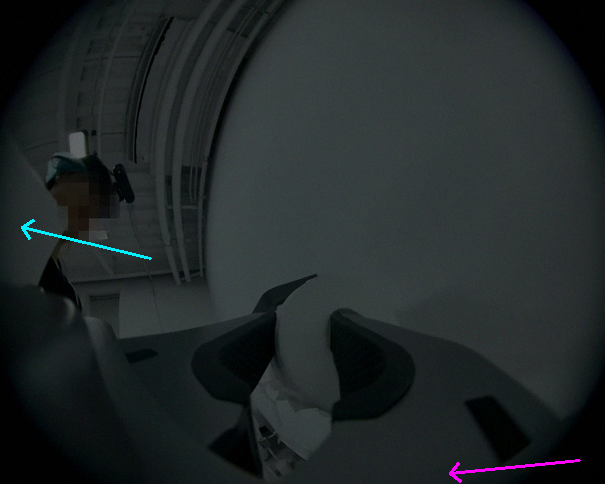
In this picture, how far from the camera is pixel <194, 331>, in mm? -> About 57 mm.
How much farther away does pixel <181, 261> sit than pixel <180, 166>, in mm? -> About 797 mm.
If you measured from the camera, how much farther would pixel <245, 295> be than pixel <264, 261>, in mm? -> About 160 mm.
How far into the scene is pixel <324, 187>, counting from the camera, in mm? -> About 222 mm.
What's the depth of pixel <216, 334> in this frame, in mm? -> About 62 mm.
